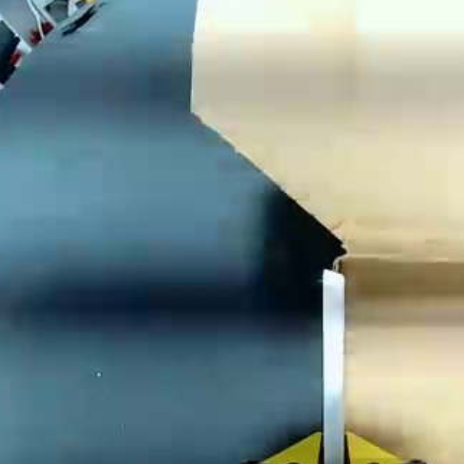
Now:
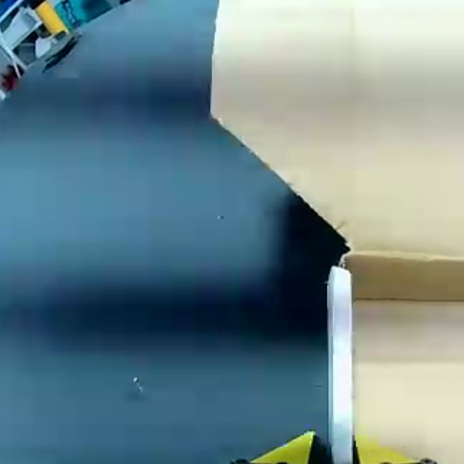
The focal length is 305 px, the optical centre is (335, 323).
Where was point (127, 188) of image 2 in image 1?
[109, 179]
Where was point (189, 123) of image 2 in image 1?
[176, 114]
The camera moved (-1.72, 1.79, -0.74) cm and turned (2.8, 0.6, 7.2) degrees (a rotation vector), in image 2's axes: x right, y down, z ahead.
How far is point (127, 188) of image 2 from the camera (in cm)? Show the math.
Match in image 1: (109, 179)
Lens distortion: too large to triangulate
Depth: about 12.4 cm
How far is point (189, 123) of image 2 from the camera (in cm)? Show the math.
Match in image 1: (176, 114)
Lens distortion: too large to triangulate
Depth: about 12.9 cm
